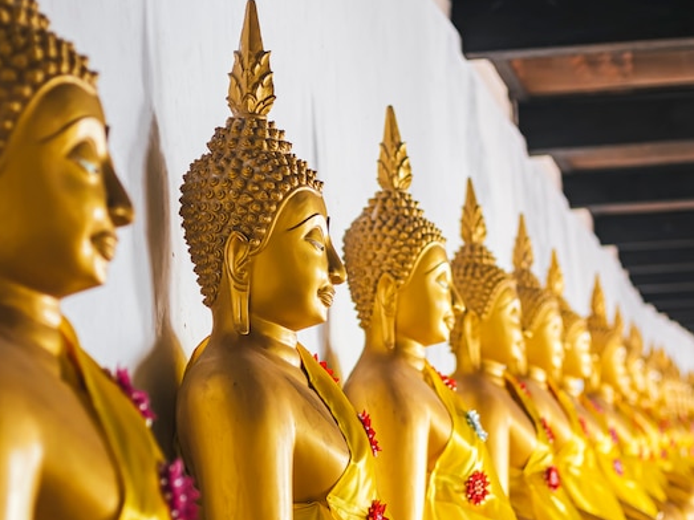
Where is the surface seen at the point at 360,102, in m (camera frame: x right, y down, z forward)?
(0.03, -0.39, 3.42)

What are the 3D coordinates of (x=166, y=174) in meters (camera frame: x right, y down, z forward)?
(-0.29, -0.14, 2.22)

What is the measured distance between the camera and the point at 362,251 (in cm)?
279

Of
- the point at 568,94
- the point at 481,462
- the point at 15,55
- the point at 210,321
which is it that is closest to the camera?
the point at 15,55

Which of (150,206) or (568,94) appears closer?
(150,206)

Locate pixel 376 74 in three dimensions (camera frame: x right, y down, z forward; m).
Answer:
(0.08, -0.48, 3.60)

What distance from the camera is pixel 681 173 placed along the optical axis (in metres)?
7.51

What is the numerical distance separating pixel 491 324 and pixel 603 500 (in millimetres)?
789

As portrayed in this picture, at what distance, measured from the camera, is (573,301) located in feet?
24.3

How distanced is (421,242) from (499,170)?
9.07ft

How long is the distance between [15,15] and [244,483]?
0.70 m

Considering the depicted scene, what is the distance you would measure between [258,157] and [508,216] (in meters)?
3.61

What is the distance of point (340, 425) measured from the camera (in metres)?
2.06

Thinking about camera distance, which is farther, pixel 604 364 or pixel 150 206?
pixel 604 364

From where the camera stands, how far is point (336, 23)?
3244mm

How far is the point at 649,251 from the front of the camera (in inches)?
391

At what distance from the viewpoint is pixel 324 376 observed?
2.16 m

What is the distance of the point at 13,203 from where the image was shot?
1.42 metres

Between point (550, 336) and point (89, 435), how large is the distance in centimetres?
259

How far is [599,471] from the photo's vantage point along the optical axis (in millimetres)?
4113

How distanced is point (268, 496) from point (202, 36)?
0.94 meters

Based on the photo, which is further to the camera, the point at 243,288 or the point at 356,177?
the point at 356,177

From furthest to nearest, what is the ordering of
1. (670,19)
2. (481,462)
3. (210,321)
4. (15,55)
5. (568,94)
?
(568,94)
(670,19)
(481,462)
(210,321)
(15,55)
